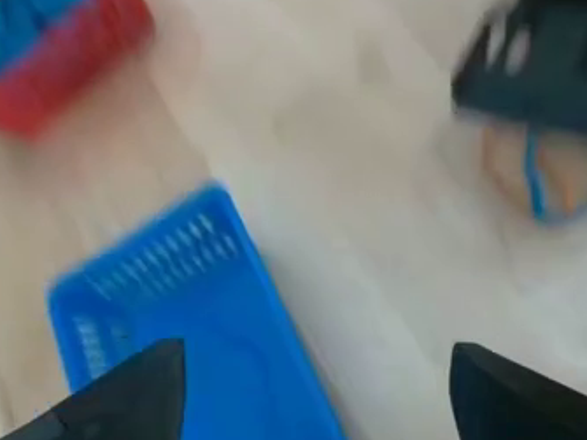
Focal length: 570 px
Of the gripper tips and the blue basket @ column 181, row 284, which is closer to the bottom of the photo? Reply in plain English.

The gripper tips are nearer the bottom of the photo than the blue basket @ column 181, row 284.

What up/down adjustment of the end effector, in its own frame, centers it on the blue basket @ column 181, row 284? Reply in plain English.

In the gripper's own frame, the vertical correction needed to align with the blue basket @ column 181, row 284 is 3 in down.

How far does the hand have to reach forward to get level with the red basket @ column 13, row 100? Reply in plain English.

Depth-wise, along the approach, the red basket @ column 13, row 100 lies in front of the fingers by 11 in.

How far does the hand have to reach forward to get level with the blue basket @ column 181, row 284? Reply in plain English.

Depth-wise, along the approach, the blue basket @ column 181, row 284 lies in front of the fingers by 8 in.

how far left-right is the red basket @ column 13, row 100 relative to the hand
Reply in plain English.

To be in line with the red basket @ column 13, row 100, the fingertips should slide 7 in left.

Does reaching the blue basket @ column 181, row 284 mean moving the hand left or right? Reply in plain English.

Relative to the gripper, the blue basket @ column 181, row 284 is on the left.

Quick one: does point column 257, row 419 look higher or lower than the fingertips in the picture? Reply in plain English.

Point column 257, row 419 is lower in the picture.

